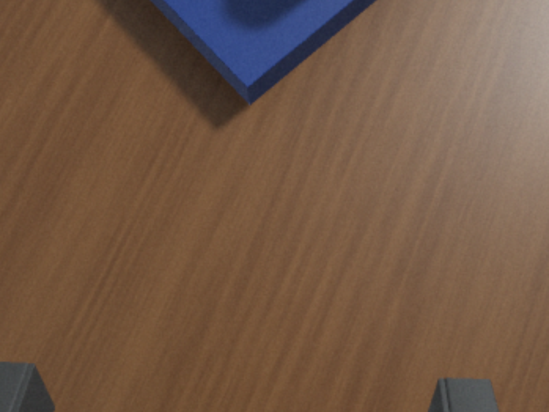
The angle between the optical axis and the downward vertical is 13°.
